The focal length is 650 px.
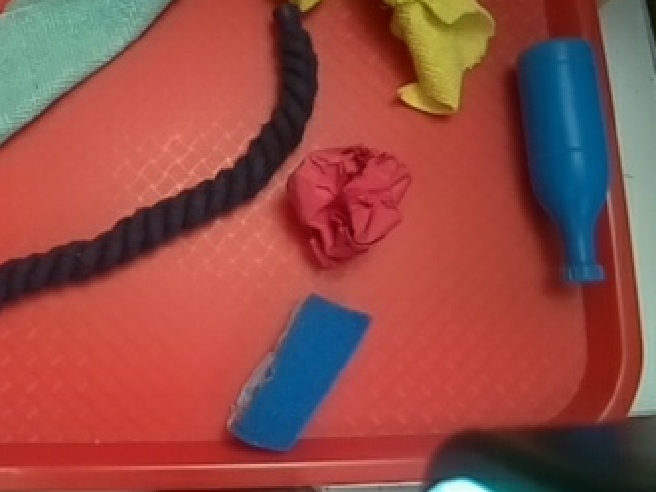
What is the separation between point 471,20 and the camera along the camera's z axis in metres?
0.31

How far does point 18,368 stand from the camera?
266mm

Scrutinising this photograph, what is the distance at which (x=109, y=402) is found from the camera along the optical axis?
27.4 cm

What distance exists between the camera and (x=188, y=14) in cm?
30.6

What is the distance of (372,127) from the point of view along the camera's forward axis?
321 millimetres

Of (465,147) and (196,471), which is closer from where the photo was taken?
(196,471)

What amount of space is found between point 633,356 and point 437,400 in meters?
0.09

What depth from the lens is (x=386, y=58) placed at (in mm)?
327

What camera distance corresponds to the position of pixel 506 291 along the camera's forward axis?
0.33 meters

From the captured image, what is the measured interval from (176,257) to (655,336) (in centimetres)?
23.5

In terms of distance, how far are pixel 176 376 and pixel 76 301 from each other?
5.6cm

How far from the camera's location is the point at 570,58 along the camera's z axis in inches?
12.30

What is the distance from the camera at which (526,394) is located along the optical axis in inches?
12.70

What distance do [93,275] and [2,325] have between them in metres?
0.05

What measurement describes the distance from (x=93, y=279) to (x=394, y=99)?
0.17 meters

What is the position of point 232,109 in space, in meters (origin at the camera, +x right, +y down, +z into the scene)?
(-0.043, -0.064, 0.306)

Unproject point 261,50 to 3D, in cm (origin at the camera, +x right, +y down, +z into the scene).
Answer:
(-3.0, -9.3, 31.3)

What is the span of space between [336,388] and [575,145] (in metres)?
0.15

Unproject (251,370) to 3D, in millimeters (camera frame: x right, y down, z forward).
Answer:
(-33, 56, 292)
